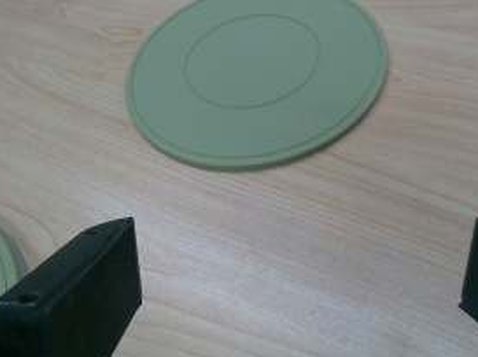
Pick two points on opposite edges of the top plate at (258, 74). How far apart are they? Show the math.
Real size ≈ 15.6 cm
Edge pixels: (128, 84), (382, 84)
Apparent size = 382 - 128 = 254 px
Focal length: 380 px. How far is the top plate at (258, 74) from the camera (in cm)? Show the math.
Depth = focal length · real size / apparent size = 380 · 15.6 / 254 = 23.3 cm
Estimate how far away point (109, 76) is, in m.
0.251
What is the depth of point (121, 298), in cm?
8.6
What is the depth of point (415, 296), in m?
0.157
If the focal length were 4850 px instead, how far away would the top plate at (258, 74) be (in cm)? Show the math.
Depth = focal length · real size / apparent size = 4850 · 15.6 / 254 = 297.9 cm
